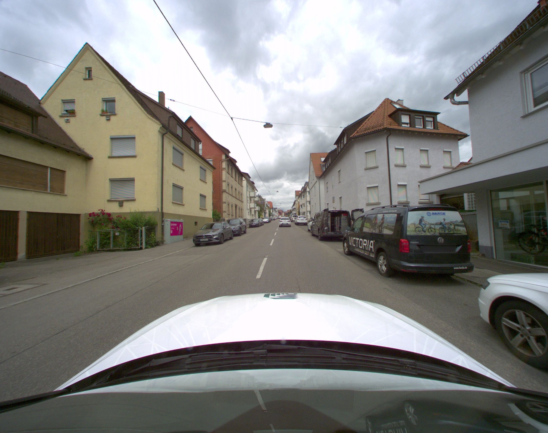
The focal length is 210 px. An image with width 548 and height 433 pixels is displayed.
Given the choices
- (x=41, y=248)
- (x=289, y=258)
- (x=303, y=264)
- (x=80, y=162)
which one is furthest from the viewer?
(x=80, y=162)

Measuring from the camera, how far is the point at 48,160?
1154 cm

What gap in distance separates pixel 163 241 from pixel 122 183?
4.80 metres

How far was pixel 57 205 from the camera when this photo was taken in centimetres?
1201

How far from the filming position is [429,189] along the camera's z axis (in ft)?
24.8

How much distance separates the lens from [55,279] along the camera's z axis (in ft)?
19.9

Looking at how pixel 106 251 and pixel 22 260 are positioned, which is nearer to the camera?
pixel 22 260

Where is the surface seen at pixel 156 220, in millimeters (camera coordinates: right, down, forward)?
(-7965, 335, 13428)

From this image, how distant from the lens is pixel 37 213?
11078 millimetres

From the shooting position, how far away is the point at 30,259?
10688mm

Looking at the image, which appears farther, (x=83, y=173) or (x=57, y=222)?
(x=83, y=173)

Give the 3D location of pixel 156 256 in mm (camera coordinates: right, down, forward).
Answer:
(-5812, 1943, 9868)

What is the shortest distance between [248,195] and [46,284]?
45.2 meters

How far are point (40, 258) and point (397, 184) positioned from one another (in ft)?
76.7

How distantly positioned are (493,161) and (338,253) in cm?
533

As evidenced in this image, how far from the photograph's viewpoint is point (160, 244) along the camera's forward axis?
44.2 ft

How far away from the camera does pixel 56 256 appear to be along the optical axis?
11831 mm

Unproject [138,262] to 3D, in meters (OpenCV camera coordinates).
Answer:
(-5.82, 1.92, 8.56)

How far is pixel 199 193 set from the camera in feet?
67.1

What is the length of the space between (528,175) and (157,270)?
10944mm

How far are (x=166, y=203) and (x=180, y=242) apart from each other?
290cm

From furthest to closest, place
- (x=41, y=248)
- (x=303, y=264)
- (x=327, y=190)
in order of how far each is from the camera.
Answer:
(x=327, y=190) > (x=41, y=248) > (x=303, y=264)

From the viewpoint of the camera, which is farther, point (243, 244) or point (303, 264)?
point (243, 244)
